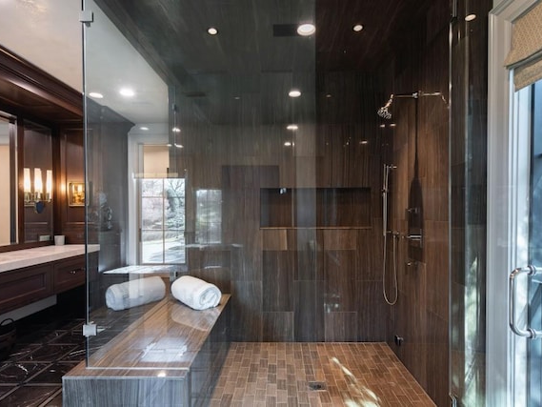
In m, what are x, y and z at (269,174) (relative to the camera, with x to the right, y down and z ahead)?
(-0.02, -0.29, 3.02)

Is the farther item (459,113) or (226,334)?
(226,334)

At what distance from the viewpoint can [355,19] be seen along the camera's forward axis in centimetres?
219

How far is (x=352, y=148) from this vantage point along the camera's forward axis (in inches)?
120

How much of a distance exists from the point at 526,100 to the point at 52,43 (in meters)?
3.05

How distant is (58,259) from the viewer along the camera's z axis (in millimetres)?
3000

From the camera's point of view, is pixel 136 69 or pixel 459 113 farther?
pixel 136 69

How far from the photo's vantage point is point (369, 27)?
89.9 inches

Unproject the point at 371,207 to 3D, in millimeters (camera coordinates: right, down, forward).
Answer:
(1032, 38, 3111)

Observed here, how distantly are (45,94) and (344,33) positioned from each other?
2828mm

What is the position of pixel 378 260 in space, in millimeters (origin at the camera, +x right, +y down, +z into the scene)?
(1073, 571, 3035)

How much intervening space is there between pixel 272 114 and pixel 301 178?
70 centimetres

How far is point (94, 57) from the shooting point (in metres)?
2.07

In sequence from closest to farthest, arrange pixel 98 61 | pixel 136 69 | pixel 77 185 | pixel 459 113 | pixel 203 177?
1. pixel 459 113
2. pixel 98 61
3. pixel 136 69
4. pixel 203 177
5. pixel 77 185

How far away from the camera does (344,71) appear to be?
2.93 metres

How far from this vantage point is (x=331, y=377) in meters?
2.41

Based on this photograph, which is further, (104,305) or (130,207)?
(130,207)

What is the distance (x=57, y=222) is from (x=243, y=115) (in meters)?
2.76

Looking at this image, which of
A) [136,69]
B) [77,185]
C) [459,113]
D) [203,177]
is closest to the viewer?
[459,113]

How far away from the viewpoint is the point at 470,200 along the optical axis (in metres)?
1.70

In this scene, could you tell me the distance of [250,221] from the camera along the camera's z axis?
3.03 meters

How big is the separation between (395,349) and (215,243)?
1.95 meters

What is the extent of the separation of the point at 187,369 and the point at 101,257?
44.5 inches
